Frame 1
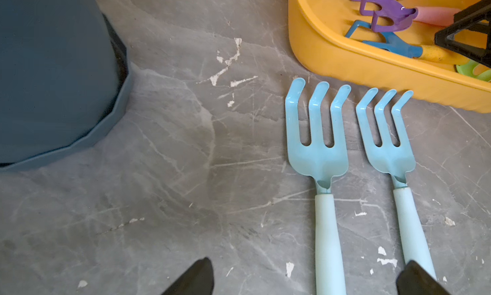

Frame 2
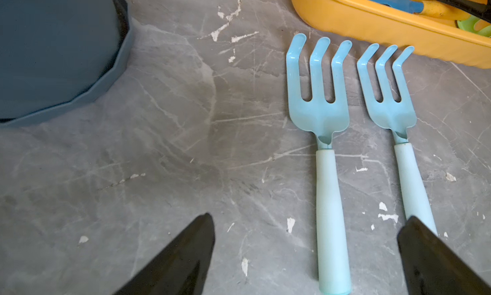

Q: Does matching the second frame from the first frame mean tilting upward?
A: no
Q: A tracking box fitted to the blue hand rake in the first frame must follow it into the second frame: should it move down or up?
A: up
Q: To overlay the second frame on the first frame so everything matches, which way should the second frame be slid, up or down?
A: down
